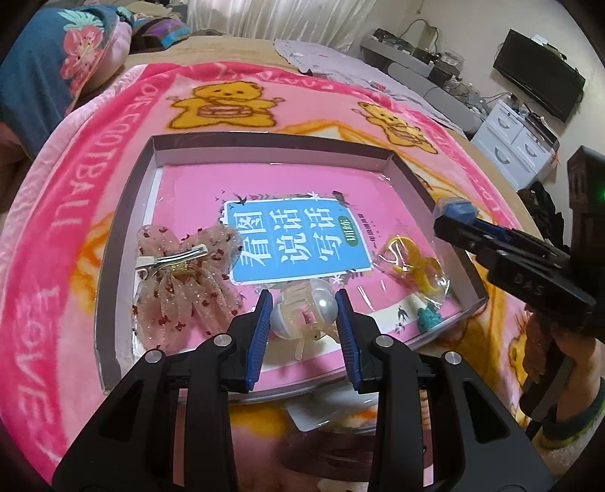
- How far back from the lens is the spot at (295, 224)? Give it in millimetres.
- It's 204 millimetres away.
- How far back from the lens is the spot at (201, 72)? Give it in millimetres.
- It's 371 millimetres away.
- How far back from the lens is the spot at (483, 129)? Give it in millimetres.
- It's 1129 millimetres away.
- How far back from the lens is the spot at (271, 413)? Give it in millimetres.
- It's 114 millimetres away.
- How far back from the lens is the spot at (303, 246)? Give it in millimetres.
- It's 194 millimetres away.
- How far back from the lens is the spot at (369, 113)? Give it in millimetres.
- It's 469 millimetres away.
